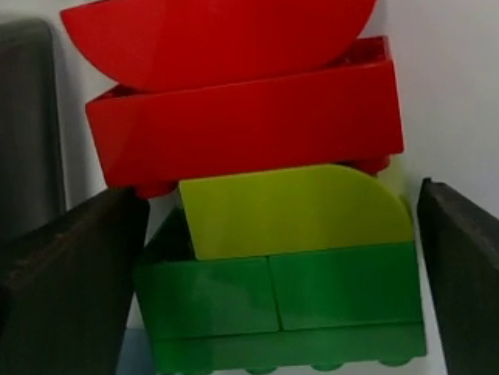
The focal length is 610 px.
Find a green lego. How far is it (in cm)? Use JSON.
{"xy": [355, 285], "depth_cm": 12.8}
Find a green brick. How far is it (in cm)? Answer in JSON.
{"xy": [186, 296], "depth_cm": 13.2}
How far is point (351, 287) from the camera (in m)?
0.128
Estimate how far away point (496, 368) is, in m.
0.095
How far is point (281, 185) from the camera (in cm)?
12.3
